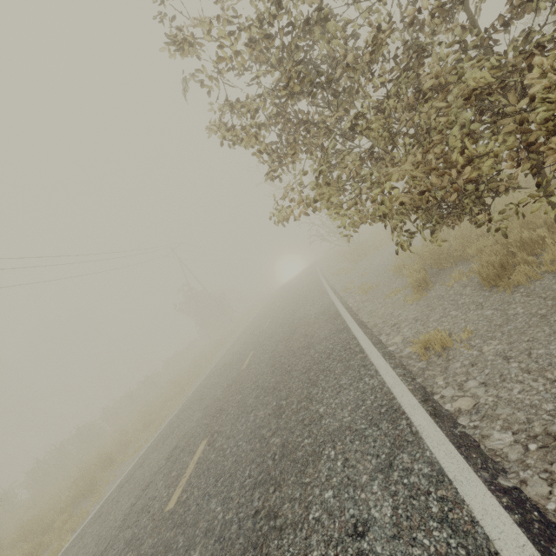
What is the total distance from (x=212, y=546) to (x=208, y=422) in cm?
366

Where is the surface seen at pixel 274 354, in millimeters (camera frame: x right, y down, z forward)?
(-113, 2194, 8023)

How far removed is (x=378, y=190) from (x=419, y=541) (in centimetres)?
290

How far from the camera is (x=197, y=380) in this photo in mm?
14711

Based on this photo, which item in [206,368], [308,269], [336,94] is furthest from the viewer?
[308,269]

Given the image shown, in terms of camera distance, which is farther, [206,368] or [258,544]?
[206,368]

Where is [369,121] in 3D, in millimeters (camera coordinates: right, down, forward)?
(1135, -1941, 3441)

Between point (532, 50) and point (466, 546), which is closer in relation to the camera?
point (466, 546)

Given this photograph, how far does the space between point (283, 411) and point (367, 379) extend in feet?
4.87

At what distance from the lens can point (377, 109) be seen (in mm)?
3465

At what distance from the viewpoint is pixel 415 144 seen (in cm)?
316

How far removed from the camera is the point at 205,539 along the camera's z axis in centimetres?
293

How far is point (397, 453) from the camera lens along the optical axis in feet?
8.07

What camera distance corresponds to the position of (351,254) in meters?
16.3

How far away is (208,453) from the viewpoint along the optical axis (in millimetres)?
4816

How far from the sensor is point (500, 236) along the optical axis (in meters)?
4.69

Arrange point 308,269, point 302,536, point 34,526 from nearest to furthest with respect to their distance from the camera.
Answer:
point 302,536 < point 34,526 < point 308,269

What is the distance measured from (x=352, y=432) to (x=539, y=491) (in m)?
1.59

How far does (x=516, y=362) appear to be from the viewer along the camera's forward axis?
8.96 ft

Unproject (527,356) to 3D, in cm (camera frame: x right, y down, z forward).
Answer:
(243, 77, 271)

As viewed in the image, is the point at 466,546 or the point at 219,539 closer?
the point at 466,546
